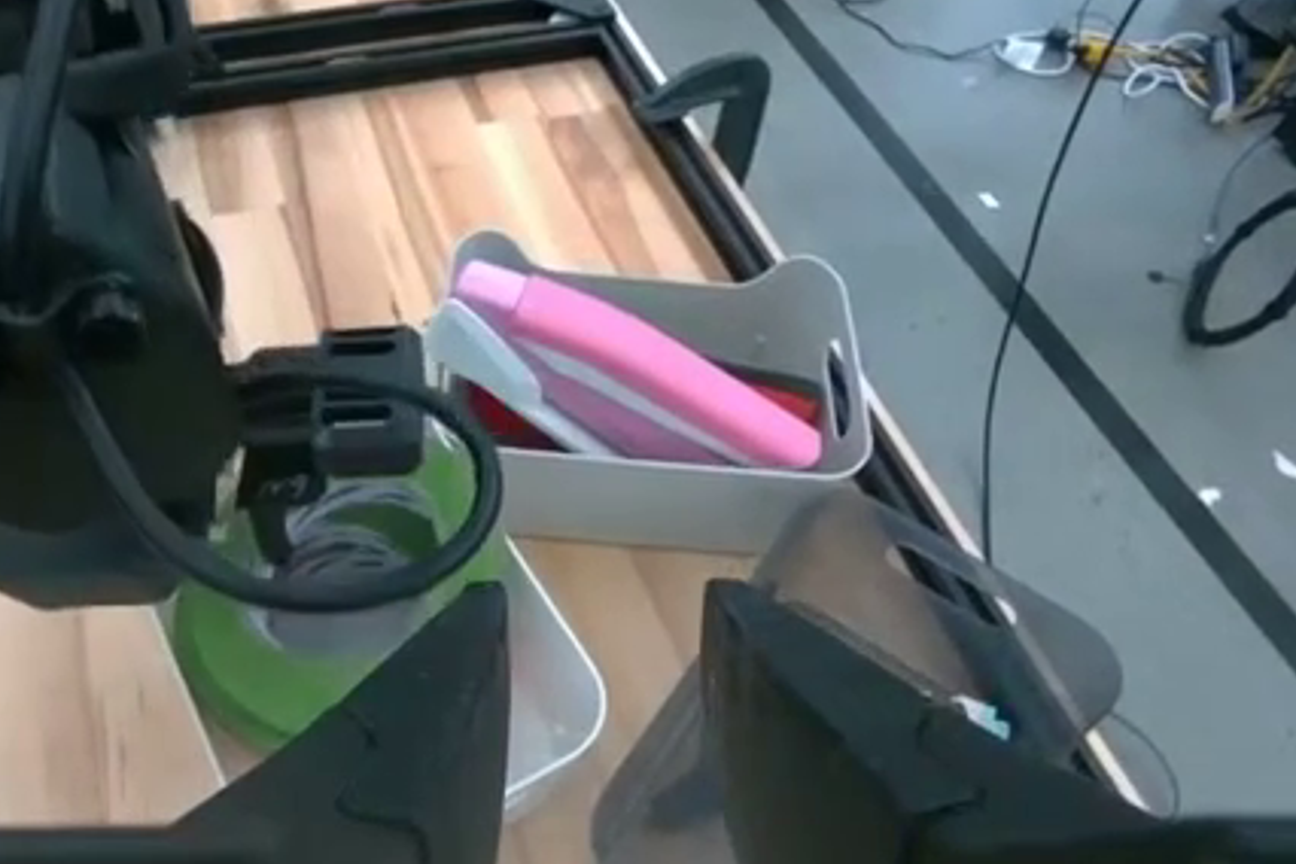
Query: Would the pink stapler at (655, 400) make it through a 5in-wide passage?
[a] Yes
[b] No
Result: a
